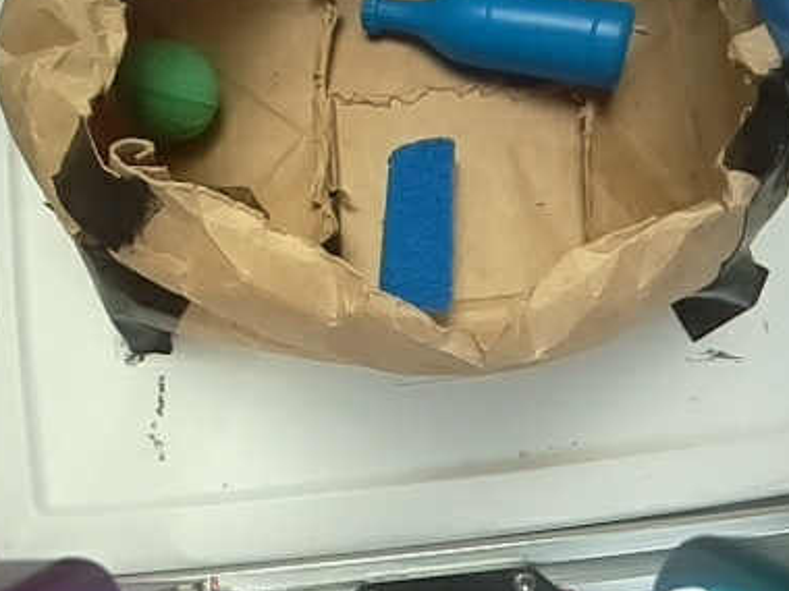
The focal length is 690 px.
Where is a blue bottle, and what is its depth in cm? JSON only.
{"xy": [493, 27], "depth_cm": 26.8}
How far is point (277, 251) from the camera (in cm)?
16.6
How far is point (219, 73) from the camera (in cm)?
29.9
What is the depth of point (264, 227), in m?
0.169
